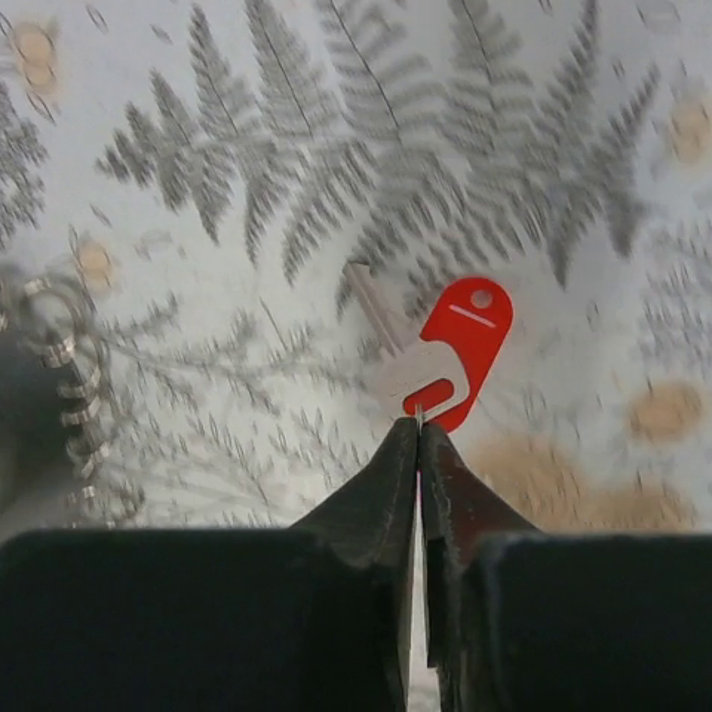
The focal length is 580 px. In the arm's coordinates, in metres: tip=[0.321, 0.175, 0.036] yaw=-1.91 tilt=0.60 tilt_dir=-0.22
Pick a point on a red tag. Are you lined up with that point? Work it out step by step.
Red tag: pixel (470, 318)
Going straight down, the gripper lands at: (429, 395)
Error right in the image ≈ 0.013 m
Error up in the image ≈ 0.025 m
Image right, in the arm's axes = (cos(yaw), sin(yaw)) = (cos(-1.91), sin(-1.91)) = (-0.333, -0.943)
Image up, in the arm's axes = (-sin(yaw), cos(yaw)) = (0.943, -0.333)
Move = error right · image right + error up · image up = 0.013 · (-0.333, -0.943) + 0.025 · (0.943, -0.333) = (0.019, -0.021) m
Target = tip + move = (0.321, 0.175) + (0.019, -0.021) = (0.340, 0.154) m
Length of the move = √(0.019² + (-0.021)²) = 0.028 m
Lined up (within 0.02 m)? 0.028 ≥ 0.02, so no
